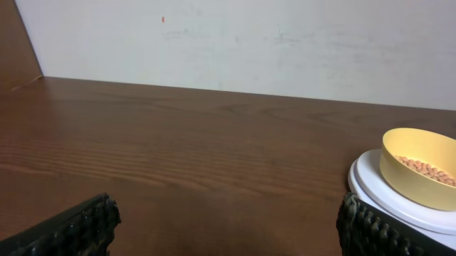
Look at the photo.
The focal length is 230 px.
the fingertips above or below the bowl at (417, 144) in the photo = Below.
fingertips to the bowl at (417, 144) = 348 mm.
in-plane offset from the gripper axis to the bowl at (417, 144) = 263 mm to the right; 90 mm down.
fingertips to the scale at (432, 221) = 281 mm.
